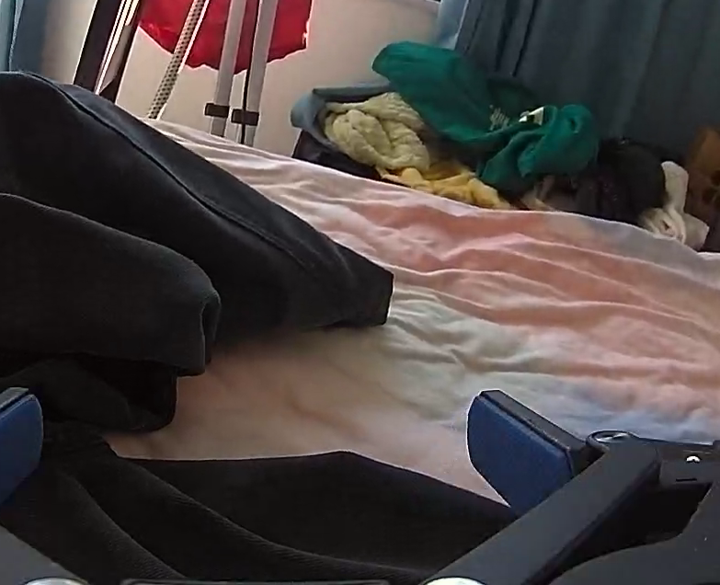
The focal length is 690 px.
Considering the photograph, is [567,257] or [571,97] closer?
[567,257]

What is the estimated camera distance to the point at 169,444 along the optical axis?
332 mm

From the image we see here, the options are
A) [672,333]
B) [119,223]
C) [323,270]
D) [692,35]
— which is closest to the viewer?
[119,223]

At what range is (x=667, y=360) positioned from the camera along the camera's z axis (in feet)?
2.094

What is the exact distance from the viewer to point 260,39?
4.053 ft

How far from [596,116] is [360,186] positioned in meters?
1.438

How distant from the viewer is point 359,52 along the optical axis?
188.8 centimetres

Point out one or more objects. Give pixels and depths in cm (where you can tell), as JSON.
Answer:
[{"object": "bed", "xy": [570, 290], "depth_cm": 70.0}, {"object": "black garment", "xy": [64, 218]}]

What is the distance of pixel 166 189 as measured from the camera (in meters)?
0.371

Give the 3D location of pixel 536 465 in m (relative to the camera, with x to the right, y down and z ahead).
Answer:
(0.032, 0.031, 0.116)

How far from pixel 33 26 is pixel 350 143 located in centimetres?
95.2

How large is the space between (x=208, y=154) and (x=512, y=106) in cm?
128.9

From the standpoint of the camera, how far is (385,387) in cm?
47.1

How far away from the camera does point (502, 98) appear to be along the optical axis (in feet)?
5.869

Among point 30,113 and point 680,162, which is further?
point 680,162

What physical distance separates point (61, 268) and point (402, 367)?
0.921 feet

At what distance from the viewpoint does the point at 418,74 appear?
1667mm

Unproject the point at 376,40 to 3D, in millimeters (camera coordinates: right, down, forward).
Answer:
(61, -719, 1883)
